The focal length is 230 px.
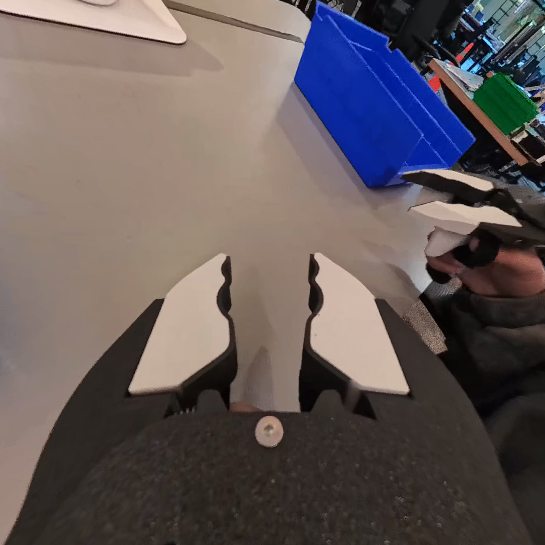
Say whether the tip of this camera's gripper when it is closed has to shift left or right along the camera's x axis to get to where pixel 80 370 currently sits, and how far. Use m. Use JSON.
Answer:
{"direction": "left", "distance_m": 0.118}

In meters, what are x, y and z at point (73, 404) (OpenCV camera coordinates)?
(-0.050, 0.033, 0.058)

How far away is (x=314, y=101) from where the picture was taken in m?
0.411

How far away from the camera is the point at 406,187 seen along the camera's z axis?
0.447 metres

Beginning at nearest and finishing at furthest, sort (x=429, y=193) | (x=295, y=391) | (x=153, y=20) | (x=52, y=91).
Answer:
(x=295, y=391)
(x=52, y=91)
(x=429, y=193)
(x=153, y=20)

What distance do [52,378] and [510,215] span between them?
1.284ft

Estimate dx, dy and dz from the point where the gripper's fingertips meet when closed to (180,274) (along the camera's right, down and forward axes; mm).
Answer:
(-77, 11, 50)

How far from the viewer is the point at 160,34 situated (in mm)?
315

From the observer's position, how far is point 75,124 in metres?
0.211

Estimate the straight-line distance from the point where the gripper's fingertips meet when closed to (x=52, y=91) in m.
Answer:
0.270

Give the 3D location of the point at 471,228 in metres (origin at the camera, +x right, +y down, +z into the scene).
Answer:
(0.180, -0.040, 0.207)

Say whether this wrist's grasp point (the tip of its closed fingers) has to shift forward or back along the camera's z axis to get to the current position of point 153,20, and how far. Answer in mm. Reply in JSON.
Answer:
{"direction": "forward", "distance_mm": 180}

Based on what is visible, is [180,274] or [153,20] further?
[153,20]

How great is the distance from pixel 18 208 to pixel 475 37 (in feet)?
20.532

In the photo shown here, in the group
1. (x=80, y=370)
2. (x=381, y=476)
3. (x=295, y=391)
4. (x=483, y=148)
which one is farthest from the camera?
(x=483, y=148)

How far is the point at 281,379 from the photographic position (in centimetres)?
19.1

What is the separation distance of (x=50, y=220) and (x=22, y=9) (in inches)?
10.14

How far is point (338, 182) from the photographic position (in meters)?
0.354

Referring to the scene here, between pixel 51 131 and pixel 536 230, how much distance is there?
0.436 m

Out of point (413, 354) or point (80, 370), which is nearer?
point (413, 354)

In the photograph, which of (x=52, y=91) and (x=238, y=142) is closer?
(x=52, y=91)

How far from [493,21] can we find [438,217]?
7484 mm

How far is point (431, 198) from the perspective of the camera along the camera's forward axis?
0.276 m

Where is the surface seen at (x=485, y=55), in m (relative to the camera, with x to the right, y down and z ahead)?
(3.799, -3.880, 4.083)

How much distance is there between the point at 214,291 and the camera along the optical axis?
3.76 inches

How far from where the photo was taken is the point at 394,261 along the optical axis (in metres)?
0.328

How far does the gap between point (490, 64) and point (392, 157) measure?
3.551 meters
